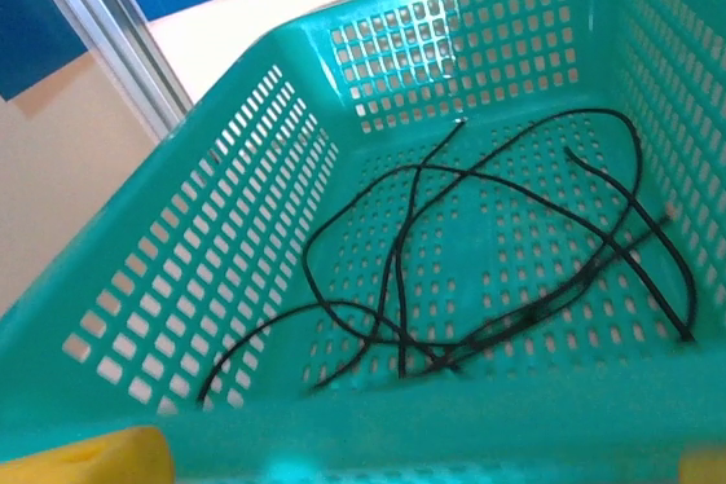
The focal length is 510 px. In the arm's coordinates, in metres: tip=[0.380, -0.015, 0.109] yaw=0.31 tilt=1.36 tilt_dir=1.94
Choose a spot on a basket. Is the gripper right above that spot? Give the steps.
Basket: pixel (387, 432)
Where the gripper would land: (423, 452)
Offset right in the picture ≈ -0.006 m
Offset up in the picture ≈ 0.003 m
Picture right, in the arm's axes = (cos(yaw), sin(yaw)) = (cos(0.31), sin(0.31)) = (0.952, 0.305)
Picture up, in the arm's axes = (-sin(yaw), cos(yaw)) = (-0.305, 0.952)
Move = offset right × picture right + offset up × picture up = -0.006 × (0.952, 0.305) + 0.003 × (-0.305, 0.952) = (-0.007, 0.001) m
New position = tip + move = (0.380, -0.015) + (-0.007, 0.001) = (0.373, -0.014) m
Length of the move = √((-0.007)² + 0.001²) = 0.007 m
Lined up (within 0.02 m)? 0.007 < 0.02, so yes
